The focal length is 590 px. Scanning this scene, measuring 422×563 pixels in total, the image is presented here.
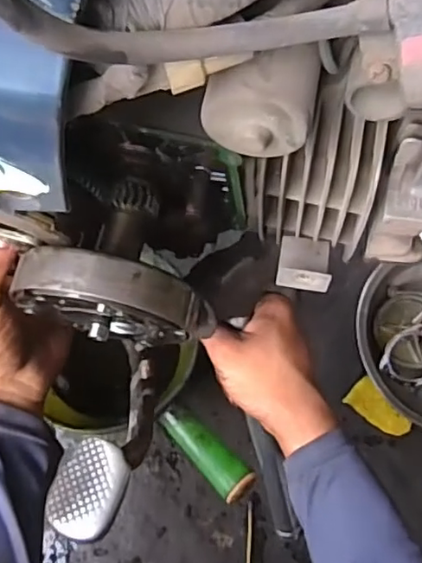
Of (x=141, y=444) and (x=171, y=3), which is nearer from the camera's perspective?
(x=171, y=3)

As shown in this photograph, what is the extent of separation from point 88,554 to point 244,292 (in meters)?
0.333

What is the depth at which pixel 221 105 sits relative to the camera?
9.88 inches

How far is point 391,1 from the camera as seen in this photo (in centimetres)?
19.9

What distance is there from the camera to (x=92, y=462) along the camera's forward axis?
0.323 metres

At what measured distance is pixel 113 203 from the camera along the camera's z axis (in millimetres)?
357

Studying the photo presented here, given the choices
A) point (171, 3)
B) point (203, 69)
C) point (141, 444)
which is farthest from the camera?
point (141, 444)

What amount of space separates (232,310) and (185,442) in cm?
15.9

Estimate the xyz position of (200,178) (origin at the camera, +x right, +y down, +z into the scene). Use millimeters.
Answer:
(-7, -65, 366)

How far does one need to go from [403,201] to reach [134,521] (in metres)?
0.426

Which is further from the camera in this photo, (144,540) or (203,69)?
(144,540)

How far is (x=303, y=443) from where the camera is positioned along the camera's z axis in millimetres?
388

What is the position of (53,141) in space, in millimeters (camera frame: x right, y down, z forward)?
(-58, -52, 214)

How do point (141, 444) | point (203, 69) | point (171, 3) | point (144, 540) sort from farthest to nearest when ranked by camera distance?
point (144, 540)
point (141, 444)
point (203, 69)
point (171, 3)

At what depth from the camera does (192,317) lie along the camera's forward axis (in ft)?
1.136

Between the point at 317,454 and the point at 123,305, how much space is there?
0.562ft

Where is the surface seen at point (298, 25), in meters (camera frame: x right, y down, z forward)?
(0.032, -0.093, 0.210)

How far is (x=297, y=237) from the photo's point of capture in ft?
1.251

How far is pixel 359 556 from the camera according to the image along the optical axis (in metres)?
0.365

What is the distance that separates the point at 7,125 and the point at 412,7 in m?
0.146

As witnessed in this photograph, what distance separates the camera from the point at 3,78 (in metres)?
0.197

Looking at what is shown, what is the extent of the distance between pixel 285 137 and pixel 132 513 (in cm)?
45.2
